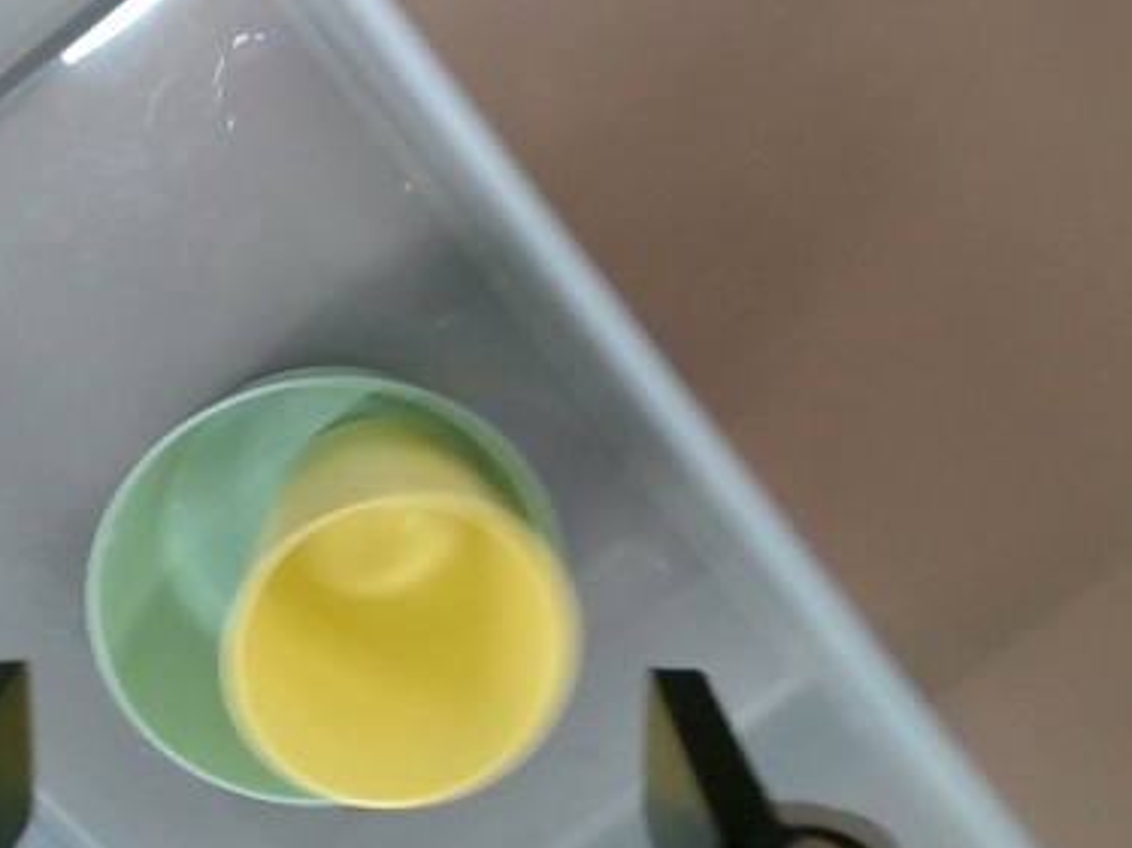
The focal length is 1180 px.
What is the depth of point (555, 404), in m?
0.347
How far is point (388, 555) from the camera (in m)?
0.325
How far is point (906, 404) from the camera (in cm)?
35.9
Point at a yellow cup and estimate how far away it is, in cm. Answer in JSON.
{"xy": [401, 628], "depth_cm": 30.8}
